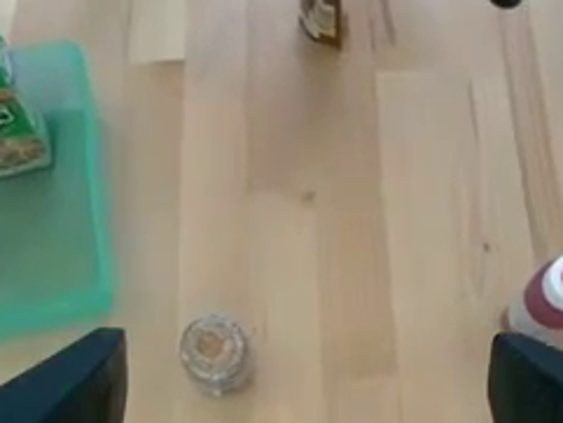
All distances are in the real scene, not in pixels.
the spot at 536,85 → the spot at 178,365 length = 12.7 inches
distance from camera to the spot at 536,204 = 20.5 inches
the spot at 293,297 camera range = 19.6 inches
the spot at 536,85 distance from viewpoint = 22.0 inches
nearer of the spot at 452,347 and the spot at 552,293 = the spot at 552,293
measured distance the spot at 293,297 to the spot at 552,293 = 6.5 inches
